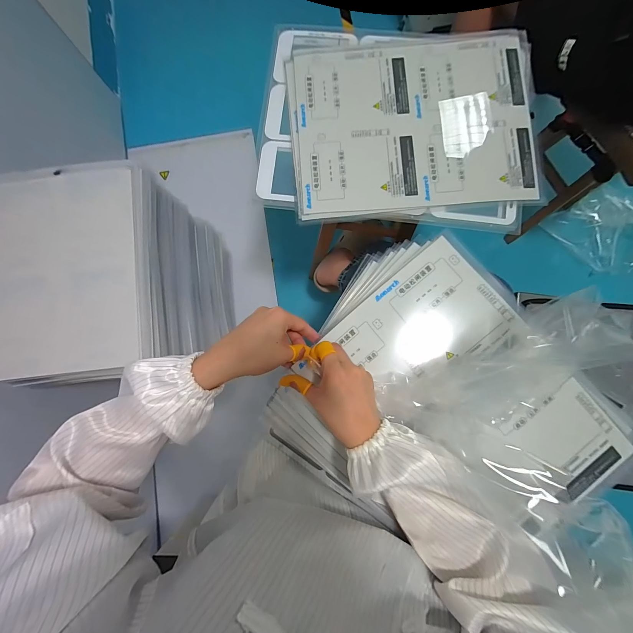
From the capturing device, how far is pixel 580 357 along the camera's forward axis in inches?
9.59

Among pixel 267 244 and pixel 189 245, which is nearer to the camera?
pixel 189 245

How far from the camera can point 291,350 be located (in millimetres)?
334

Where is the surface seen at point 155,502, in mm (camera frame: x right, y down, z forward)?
(-568, 657, 1021)

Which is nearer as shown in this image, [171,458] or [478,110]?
[478,110]

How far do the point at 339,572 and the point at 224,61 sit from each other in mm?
2493

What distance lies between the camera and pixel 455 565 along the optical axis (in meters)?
0.29

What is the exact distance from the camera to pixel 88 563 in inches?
8.36

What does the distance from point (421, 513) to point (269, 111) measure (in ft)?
1.96

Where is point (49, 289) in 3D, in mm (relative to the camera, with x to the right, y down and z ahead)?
(-500, -50, 542)

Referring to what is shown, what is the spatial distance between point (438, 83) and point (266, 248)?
0.80 meters

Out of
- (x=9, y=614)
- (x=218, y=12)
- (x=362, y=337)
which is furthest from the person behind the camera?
(x=218, y=12)

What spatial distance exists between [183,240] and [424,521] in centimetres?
72.5

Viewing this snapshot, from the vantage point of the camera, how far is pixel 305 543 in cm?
26.2

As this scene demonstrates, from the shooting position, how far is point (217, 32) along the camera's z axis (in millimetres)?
1709

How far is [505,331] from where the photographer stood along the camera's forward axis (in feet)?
1.26

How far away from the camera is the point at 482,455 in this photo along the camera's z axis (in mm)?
369

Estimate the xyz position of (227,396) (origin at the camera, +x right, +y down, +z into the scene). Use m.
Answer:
(-0.349, 0.313, 1.137)

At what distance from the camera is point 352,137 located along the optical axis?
46.2 cm

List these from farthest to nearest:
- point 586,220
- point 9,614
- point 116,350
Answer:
point 586,220 → point 116,350 → point 9,614

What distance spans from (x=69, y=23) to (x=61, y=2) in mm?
51

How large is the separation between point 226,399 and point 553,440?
1024 millimetres

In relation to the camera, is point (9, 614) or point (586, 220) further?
point (586, 220)
